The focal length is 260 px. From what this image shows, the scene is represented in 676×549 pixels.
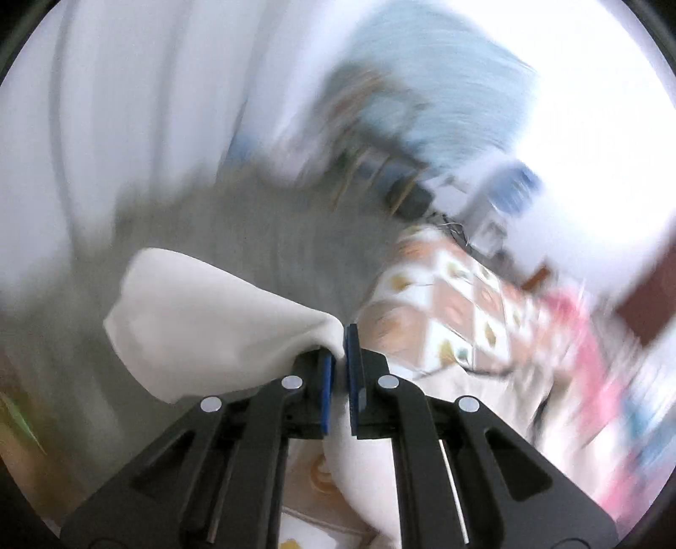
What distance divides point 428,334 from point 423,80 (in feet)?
5.778

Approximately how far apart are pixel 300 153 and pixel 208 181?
53.4 centimetres

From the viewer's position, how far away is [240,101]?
1.145 m

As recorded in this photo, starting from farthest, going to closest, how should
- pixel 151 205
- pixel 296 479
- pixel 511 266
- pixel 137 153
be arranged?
pixel 511 266
pixel 151 205
pixel 137 153
pixel 296 479

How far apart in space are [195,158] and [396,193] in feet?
3.623

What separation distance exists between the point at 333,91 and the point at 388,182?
74.9 centimetres

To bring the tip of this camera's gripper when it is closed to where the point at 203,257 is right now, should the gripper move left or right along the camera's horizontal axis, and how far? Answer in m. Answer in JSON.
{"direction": "left", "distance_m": 0.489}

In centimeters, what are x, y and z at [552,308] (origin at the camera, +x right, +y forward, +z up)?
(58.6, 53.4, -10.7)

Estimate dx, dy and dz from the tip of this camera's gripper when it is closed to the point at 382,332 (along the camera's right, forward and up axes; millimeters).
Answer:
(52, 174, -42)

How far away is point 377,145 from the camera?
116.7cm

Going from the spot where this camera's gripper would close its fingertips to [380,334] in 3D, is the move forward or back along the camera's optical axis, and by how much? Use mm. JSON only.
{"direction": "forward", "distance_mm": 174}

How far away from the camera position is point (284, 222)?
1.136 m

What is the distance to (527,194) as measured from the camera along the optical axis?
1.406 metres

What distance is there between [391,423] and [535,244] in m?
2.286

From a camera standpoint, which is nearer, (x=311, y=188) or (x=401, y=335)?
(x=401, y=335)

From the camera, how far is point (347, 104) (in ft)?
4.564

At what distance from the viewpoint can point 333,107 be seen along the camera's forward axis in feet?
4.888

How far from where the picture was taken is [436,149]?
1.618 meters

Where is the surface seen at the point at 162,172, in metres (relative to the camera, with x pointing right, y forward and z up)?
(-0.771, 0.876, 0.418)

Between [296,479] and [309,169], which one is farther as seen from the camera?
[309,169]

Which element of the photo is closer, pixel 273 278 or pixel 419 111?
pixel 273 278

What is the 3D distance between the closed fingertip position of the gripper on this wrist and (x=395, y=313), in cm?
21.5

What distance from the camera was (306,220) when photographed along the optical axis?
120.9cm

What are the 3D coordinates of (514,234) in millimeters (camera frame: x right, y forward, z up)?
(1393, 1723, 278)

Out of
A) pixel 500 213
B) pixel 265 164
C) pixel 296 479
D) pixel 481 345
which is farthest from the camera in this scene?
pixel 500 213

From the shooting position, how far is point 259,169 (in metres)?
1.364

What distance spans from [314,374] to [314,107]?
1.889 metres
